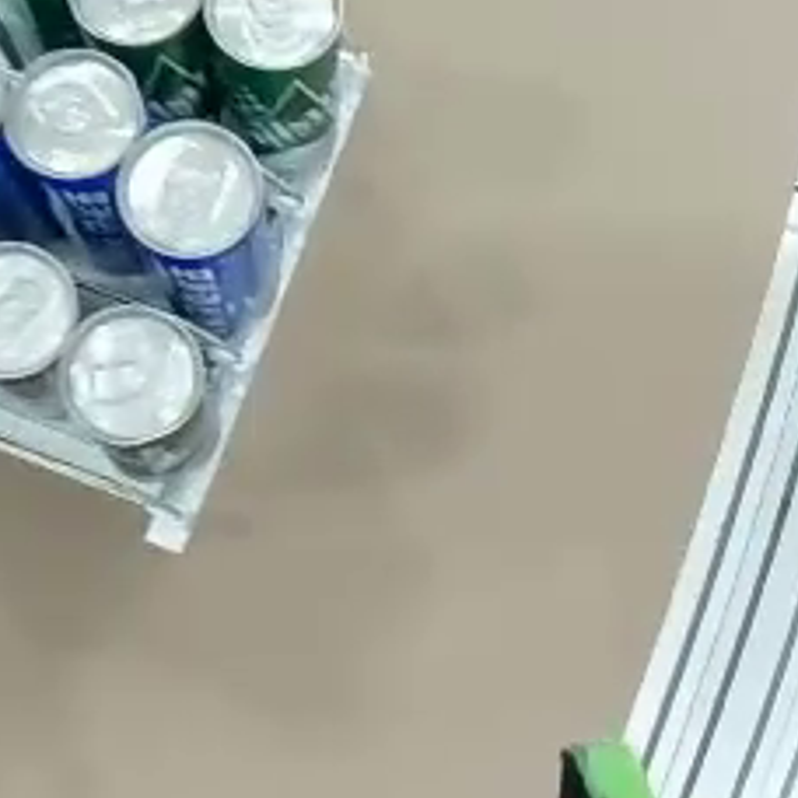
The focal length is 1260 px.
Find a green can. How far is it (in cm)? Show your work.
Position in the image: (271, 5)
Opposite edges: (215, 50), (337, 50)
Size in pixels = 337 - 215 = 122 px
Physical size ≈ 4.5 cm
Distance from the camera = focal length · physical size / size in pixels = 1260 · 4.5 / 122 = 46.5 cm
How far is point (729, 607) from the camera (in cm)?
67.2
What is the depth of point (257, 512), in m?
0.566
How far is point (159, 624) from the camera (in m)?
0.560
